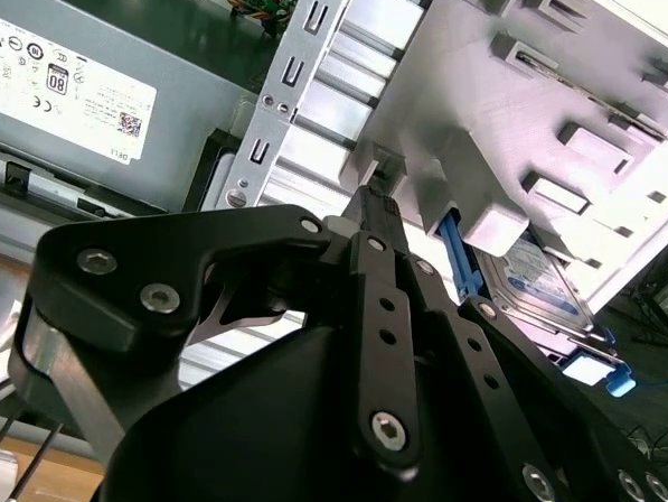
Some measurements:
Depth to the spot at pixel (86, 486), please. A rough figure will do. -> The spot at pixel (86, 486) sits about 87 cm away.
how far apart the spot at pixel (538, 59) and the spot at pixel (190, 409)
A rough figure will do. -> About 32 cm apart.
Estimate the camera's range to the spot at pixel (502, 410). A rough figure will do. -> 8 cm or so.
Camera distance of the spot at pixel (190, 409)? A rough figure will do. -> 6 cm from the camera.
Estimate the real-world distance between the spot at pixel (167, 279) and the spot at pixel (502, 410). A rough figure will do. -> Approximately 6 cm.
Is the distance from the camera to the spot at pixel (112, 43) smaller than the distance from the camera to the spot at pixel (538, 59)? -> Yes
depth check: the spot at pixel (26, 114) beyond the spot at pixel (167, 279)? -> Yes
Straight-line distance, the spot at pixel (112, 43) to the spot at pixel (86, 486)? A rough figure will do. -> Estimated: 95 cm.
